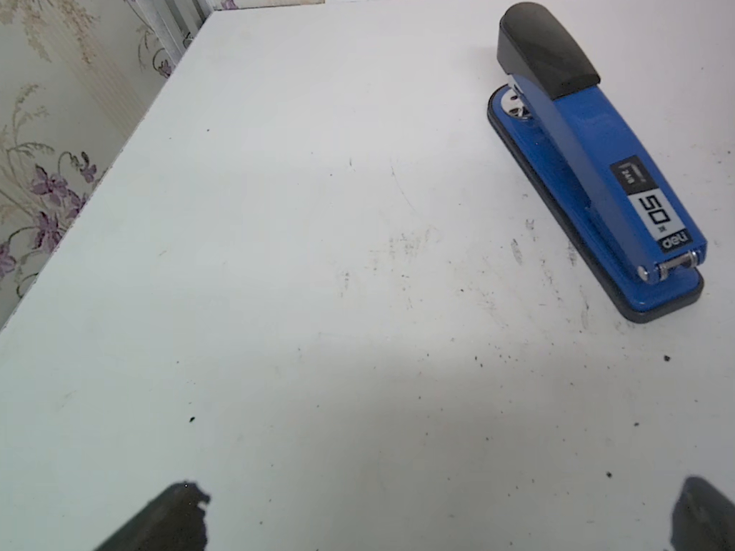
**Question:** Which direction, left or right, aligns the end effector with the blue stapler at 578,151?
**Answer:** right

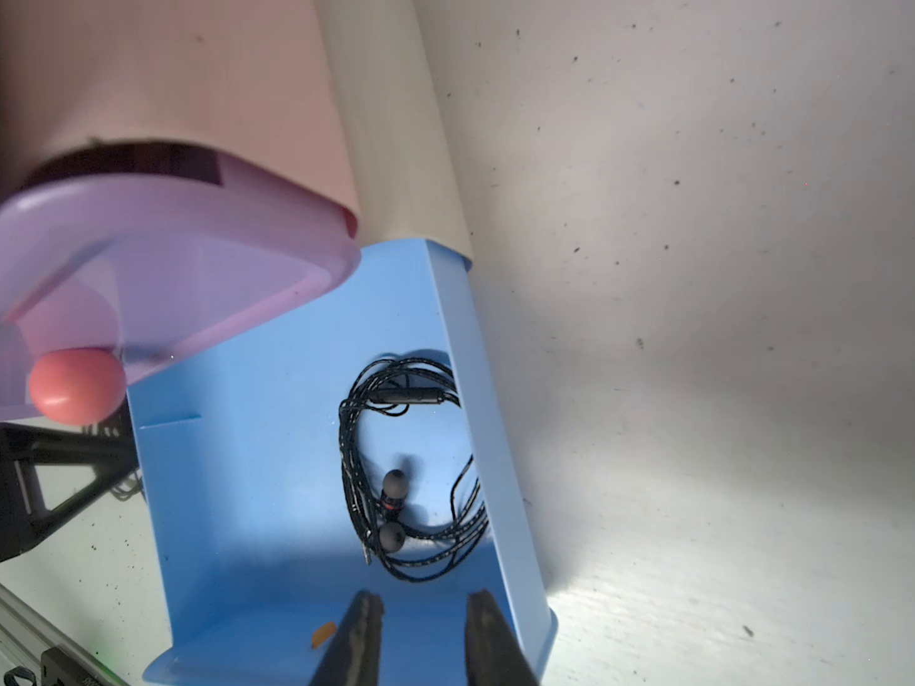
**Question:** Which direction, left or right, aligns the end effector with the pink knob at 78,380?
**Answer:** left

